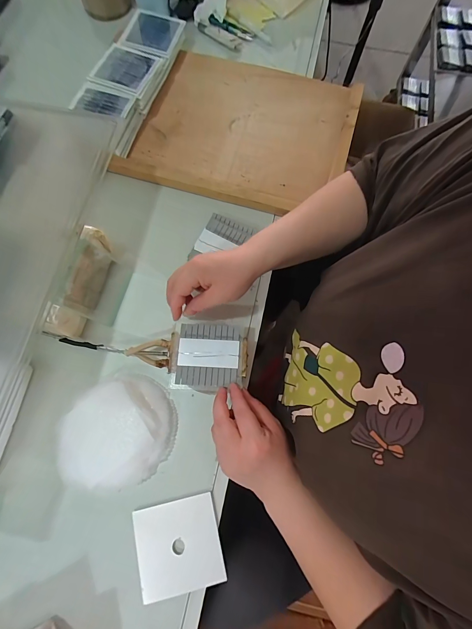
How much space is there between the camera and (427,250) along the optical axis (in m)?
0.235

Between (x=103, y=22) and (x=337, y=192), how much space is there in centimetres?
72.2

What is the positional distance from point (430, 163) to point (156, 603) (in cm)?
54.5

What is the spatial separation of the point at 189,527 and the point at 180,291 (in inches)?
11.48

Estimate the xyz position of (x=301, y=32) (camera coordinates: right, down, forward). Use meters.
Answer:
(0.167, -0.716, 0.765)

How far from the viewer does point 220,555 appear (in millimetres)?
367

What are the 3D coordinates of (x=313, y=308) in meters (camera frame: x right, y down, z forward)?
(0.088, -0.007, 0.342)

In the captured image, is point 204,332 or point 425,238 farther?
point 204,332

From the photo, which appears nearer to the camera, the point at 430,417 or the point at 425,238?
the point at 430,417

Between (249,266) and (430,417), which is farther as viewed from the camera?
(249,266)

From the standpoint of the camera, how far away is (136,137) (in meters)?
0.535

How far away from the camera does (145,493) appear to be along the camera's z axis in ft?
1.252

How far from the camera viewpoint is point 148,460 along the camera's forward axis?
37.0cm

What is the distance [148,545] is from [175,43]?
859 millimetres

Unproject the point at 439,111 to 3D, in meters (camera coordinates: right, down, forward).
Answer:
(0.789, -0.789, 1.166)

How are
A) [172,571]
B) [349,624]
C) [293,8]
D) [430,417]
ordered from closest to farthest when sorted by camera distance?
[430,417], [349,624], [172,571], [293,8]

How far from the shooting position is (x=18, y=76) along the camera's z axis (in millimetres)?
617

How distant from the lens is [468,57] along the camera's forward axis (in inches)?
48.21

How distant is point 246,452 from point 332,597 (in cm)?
16.9

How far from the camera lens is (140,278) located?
0.457 meters

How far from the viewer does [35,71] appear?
2.069 ft

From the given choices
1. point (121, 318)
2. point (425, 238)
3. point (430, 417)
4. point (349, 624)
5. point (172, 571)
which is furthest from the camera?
point (121, 318)

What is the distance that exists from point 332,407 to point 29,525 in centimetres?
40.3
